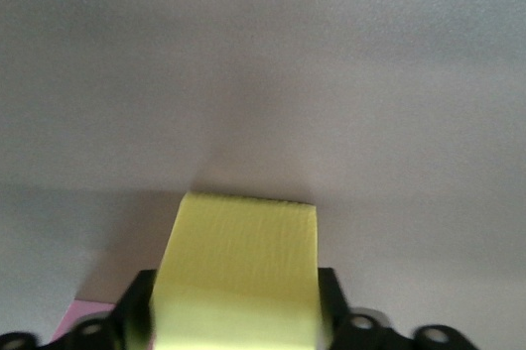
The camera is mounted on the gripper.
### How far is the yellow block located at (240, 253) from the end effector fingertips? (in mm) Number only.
22

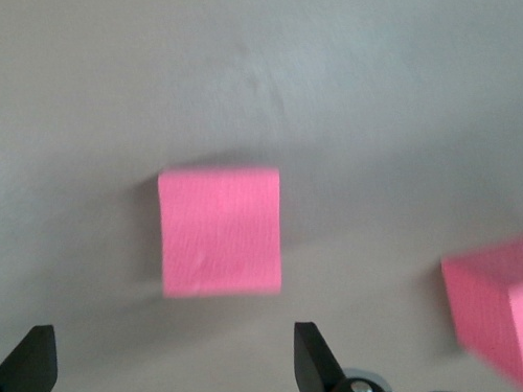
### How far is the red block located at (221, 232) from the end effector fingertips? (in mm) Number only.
54

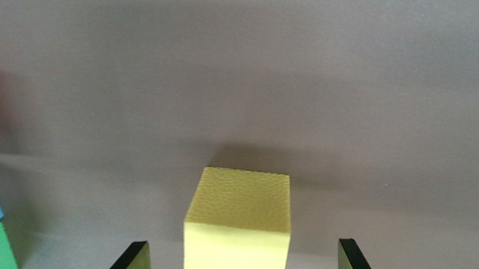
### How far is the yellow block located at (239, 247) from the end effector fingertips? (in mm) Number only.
15

